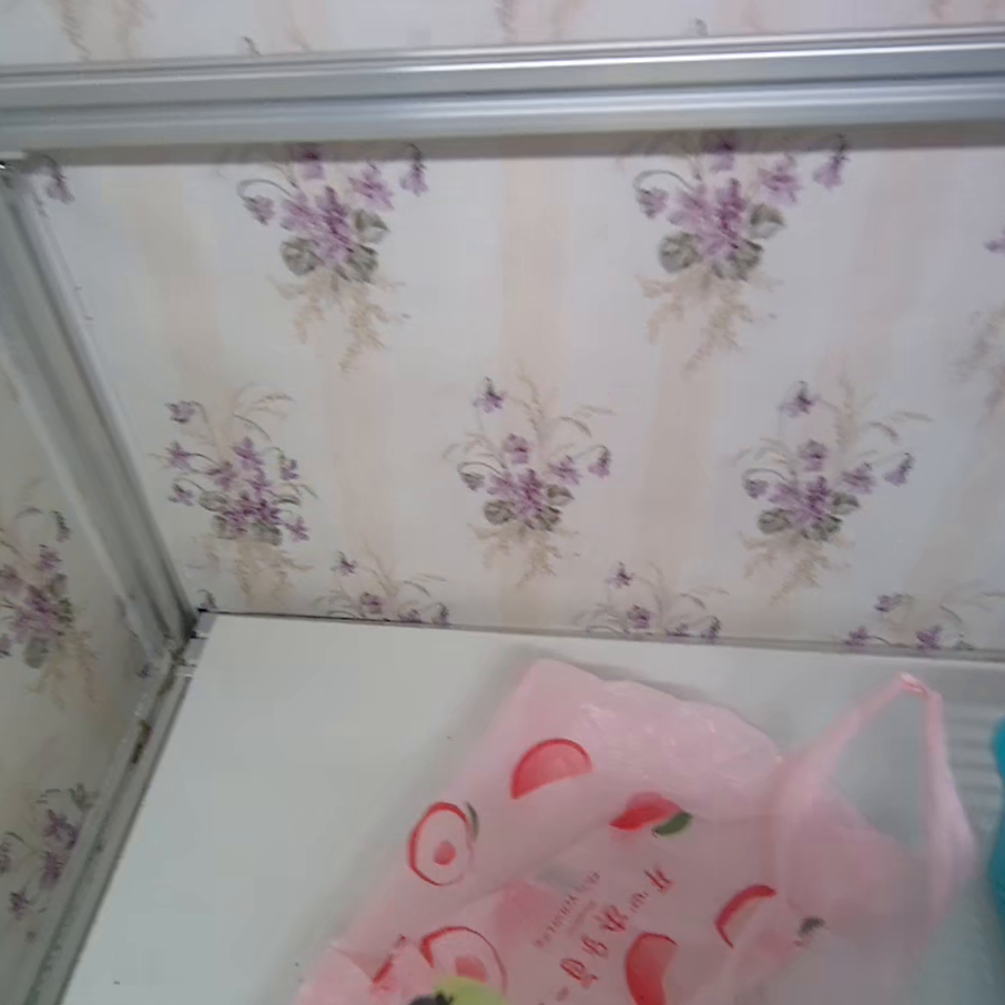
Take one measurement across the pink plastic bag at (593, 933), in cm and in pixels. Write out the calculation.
True size ≈ 32.4 cm
Opposite edges: (369, 900), (911, 980)
Apparent size = √((911 - 369)² + (980 - 900)²) = 548 px
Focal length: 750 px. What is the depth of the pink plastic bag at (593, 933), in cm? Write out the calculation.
Distance = focal length × true size / apparent size = 750 × 32.4 / 548 = 44.3 cm
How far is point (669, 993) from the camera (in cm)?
44.0
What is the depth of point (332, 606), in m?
0.65
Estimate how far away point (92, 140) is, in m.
0.39
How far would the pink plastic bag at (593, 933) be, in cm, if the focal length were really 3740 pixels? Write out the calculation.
Distance = focal length × true size / apparent size = 3740 × 32.4 / 548 = 221.1 cm
